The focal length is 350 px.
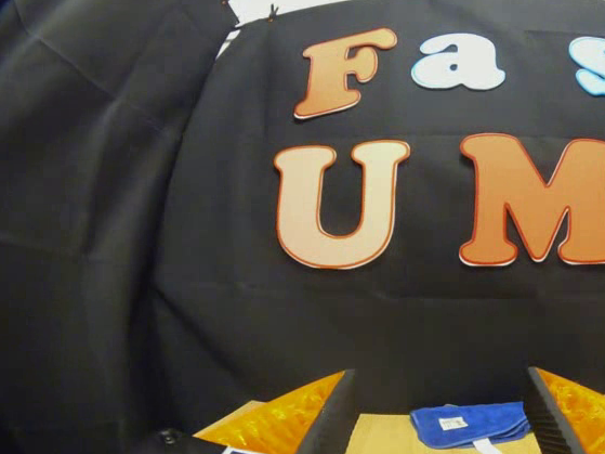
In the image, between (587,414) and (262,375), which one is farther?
(262,375)

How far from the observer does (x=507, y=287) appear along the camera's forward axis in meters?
0.570

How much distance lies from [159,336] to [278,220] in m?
0.463

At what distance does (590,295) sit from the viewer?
50.3 centimetres

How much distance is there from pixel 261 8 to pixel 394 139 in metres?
1.112

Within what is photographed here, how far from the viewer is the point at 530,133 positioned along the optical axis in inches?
23.88

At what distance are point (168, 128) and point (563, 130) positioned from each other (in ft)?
3.264

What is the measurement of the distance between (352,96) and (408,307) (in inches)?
23.38

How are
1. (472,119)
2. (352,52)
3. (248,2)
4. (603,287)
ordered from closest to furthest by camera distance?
(603,287)
(472,119)
(352,52)
(248,2)

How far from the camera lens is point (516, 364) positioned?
550 mm

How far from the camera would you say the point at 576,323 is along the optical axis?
1.669 feet

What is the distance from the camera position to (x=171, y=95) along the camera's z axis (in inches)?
35.25

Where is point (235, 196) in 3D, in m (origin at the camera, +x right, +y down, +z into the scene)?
(-0.165, -0.079, 0.820)

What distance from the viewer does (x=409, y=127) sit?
72.1 cm

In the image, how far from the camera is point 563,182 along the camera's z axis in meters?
0.548

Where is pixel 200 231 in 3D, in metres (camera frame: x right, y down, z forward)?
(-0.253, 0.011, 0.825)

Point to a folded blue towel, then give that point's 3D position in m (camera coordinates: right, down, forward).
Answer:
(469, 425), at (0.274, 0.438, 0.505)

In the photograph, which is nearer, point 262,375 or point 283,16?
point 262,375
